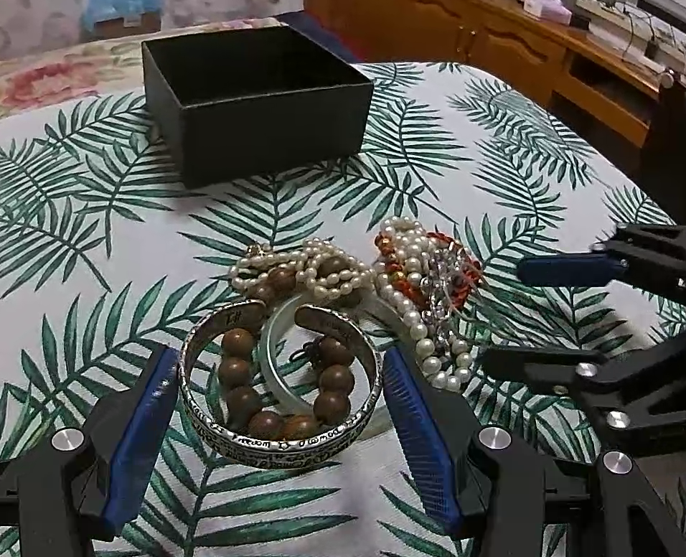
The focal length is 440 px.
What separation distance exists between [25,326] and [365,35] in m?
1.984

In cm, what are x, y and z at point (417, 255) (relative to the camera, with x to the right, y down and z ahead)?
(3.7, -1.1, 21.7)

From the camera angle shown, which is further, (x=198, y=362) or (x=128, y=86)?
(x=128, y=86)

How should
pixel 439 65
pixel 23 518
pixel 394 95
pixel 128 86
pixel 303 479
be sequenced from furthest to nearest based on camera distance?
pixel 128 86 > pixel 439 65 > pixel 394 95 > pixel 303 479 > pixel 23 518

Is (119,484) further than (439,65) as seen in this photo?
No

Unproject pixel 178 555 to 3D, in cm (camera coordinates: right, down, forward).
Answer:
(-5.3, 9.8, 12.4)

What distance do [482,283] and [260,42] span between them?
0.255 m

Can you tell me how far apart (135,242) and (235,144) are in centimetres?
8.1

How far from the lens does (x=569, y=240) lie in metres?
0.285

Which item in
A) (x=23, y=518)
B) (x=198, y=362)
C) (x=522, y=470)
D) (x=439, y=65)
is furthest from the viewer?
(x=439, y=65)

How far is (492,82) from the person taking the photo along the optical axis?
1.547 ft

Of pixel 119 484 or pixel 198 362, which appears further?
pixel 198 362

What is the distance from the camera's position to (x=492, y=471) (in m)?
0.076

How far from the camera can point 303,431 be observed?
0.494 feet

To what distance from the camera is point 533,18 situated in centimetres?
116.9

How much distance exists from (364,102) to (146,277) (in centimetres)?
17.3

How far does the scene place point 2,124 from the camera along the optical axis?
0.862 ft

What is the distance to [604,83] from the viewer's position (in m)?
1.115

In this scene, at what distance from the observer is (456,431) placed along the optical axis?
0.087 meters

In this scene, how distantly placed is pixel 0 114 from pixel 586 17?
1.952 metres

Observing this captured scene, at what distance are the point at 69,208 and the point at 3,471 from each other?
0.203 m

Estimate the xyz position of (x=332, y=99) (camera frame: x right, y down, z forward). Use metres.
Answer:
(-0.004, -0.109, 0.255)

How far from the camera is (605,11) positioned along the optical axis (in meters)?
1.216
